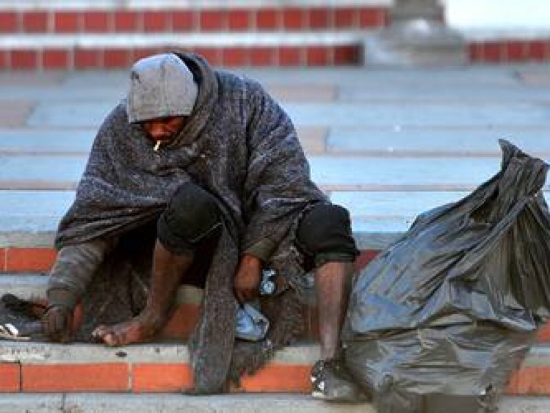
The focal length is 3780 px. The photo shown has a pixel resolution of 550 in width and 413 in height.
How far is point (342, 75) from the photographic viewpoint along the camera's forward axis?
22.4 metres

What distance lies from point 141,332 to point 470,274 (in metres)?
1.29

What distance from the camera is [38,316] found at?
13.1 meters

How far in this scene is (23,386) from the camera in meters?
12.6

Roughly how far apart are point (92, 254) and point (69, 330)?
0.27 meters

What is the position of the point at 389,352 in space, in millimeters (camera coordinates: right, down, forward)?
(361, 461, 11922)

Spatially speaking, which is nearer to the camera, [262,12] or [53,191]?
[53,191]

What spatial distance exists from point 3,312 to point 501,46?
1102cm

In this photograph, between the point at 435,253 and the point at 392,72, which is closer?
the point at 435,253

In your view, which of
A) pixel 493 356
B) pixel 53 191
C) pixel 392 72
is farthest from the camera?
pixel 392 72

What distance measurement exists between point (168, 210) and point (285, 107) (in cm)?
723

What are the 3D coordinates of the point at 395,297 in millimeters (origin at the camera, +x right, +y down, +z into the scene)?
(385, 289, 12062)

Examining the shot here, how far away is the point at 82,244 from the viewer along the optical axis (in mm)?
12836

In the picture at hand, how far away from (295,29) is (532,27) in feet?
4.98

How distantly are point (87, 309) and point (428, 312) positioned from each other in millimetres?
1528

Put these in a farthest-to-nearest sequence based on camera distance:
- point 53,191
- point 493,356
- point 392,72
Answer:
point 392,72
point 53,191
point 493,356

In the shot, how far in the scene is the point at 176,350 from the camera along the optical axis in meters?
12.6

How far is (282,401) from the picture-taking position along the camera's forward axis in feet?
40.5

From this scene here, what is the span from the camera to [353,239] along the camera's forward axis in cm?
1266

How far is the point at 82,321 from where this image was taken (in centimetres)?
1289

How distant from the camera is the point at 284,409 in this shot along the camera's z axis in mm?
12320

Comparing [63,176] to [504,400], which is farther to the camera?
[63,176]

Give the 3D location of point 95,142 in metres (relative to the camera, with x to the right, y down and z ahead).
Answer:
(-0.62, -0.22, 13.05)
